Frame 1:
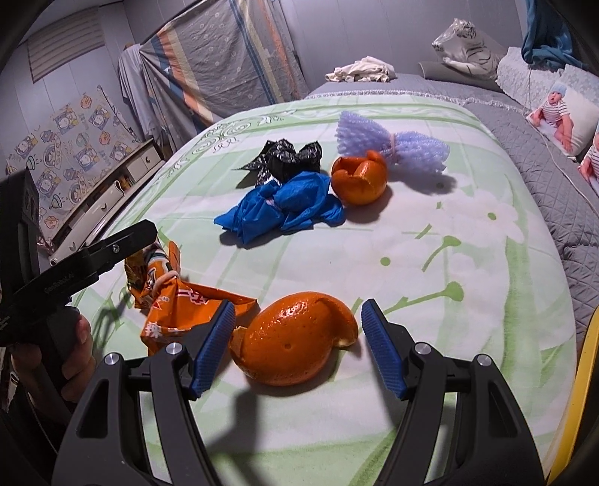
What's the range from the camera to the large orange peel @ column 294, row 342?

Approx. 0.106 m.

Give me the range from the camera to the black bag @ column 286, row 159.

Approx. 0.231 m.

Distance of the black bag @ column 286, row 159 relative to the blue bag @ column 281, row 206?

Approx. 0.063 m.

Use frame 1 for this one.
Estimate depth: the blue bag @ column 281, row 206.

Approx. 0.203 m.

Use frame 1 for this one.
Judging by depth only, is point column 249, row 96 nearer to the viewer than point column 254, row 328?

No.

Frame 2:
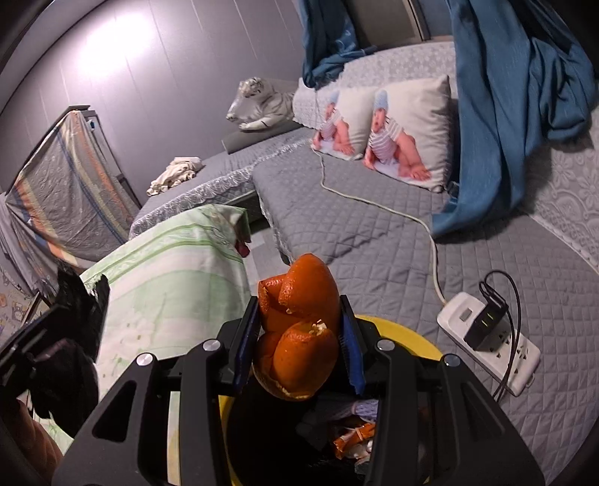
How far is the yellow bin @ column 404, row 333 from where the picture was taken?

Approx. 0.218 m.

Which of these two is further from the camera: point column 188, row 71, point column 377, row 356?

Point column 188, row 71.

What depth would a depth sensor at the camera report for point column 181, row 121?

Approx. 1.761 m.

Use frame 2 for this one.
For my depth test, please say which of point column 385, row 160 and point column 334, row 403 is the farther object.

Point column 385, row 160.

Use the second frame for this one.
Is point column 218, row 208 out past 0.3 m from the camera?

Yes.

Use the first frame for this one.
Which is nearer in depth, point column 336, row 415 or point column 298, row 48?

Point column 336, row 415.

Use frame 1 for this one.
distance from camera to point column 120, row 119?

Approx. 1.878 m.

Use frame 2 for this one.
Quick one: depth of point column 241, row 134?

Approx. 1.838 m.

